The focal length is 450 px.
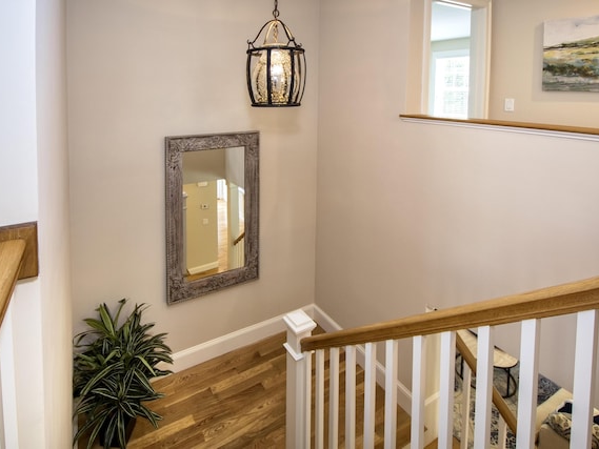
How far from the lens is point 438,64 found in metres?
7.53

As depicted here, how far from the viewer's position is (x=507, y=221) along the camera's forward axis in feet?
8.02

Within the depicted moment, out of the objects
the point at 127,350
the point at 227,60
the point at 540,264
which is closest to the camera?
the point at 540,264

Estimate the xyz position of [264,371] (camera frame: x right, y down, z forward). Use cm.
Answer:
(-28, 120, 363)

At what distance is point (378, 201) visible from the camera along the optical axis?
11.0 ft

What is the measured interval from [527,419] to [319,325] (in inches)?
135

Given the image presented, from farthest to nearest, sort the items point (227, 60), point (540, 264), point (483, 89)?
1. point (483, 89)
2. point (227, 60)
3. point (540, 264)

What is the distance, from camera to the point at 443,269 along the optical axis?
9.46 feet

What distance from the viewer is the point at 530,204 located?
2.32 m

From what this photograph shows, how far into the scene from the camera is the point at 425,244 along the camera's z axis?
299cm

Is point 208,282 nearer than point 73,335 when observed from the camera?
No

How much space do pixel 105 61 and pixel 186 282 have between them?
165cm

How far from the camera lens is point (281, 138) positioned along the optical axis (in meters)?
3.75

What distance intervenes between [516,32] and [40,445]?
13.8 feet

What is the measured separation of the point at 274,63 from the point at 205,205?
142 centimetres

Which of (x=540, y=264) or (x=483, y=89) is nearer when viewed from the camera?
(x=540, y=264)

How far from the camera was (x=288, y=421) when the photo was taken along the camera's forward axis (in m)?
2.19

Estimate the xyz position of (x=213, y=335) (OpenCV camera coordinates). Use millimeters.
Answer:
(-727, 937, 3743)

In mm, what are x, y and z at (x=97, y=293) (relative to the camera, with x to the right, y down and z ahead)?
(-1386, 476, 3034)

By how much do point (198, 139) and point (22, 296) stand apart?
2.29m

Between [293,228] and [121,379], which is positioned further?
[293,228]

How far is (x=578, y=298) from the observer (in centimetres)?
78

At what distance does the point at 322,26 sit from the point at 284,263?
2.05 meters
